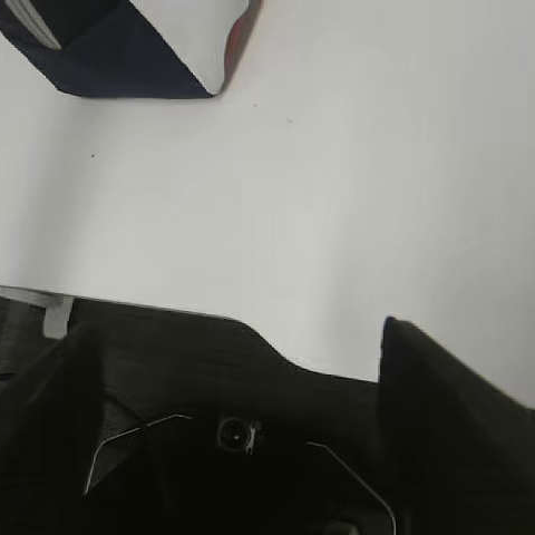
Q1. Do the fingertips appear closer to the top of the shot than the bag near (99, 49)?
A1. no

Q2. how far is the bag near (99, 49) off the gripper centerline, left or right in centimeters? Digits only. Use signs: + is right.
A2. -9.0

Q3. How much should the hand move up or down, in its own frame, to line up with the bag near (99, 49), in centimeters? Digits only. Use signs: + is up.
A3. 4.1

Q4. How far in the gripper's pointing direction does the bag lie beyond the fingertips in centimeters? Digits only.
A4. 30.3

